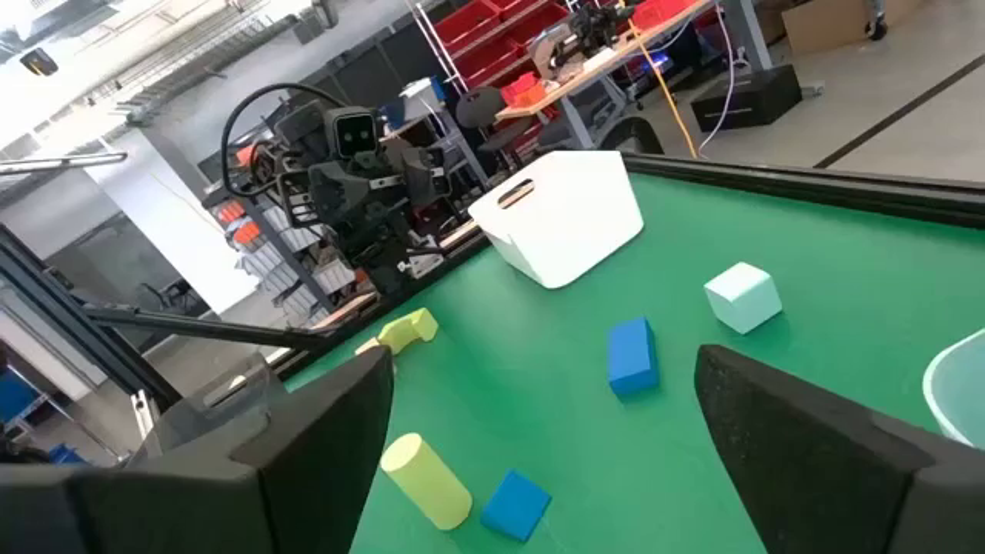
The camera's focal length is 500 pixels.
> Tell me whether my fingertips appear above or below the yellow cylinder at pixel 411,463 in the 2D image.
Above.
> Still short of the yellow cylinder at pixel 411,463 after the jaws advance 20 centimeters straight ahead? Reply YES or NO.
NO.
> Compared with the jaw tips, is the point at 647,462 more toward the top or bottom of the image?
Bottom.
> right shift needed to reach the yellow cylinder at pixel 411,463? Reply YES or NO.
NO.
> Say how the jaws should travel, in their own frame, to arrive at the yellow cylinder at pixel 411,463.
5.9 centimeters to the left, then 14.7 centimeters down, then 13.7 centimeters forward.
